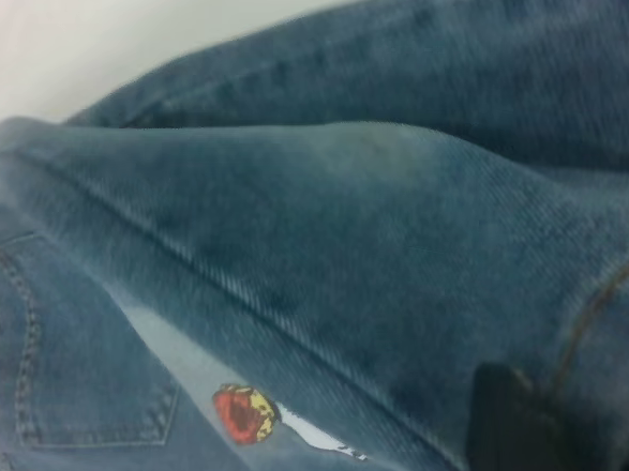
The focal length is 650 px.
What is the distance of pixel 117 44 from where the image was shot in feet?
1.137

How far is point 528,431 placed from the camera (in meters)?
0.098

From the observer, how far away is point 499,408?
11.1cm

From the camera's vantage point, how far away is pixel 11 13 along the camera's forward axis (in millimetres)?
403

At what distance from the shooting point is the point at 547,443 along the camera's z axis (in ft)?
0.312

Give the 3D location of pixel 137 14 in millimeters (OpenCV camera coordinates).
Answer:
(-91, -114, 336)

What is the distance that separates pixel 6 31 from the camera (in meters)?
0.407

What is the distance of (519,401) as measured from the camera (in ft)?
0.352

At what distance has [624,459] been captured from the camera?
11.5cm

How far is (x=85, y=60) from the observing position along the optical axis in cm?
36.3
